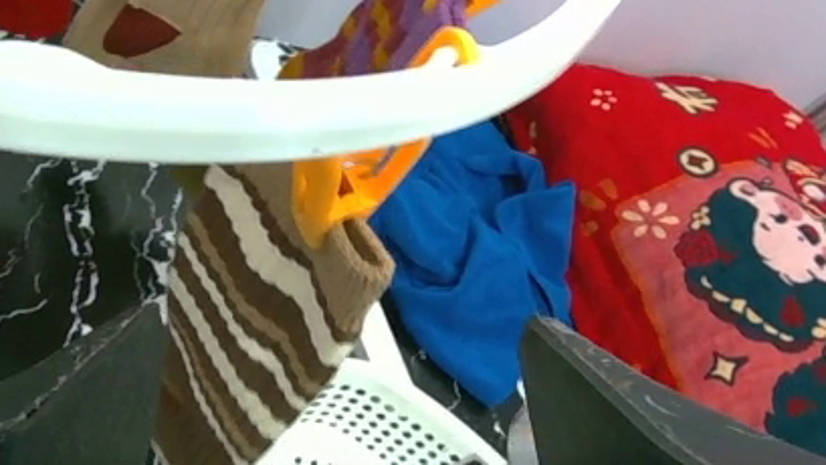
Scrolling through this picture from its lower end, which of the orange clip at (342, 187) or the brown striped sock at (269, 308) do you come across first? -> The brown striped sock.
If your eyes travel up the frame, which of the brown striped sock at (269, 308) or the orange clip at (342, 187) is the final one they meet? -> The orange clip.
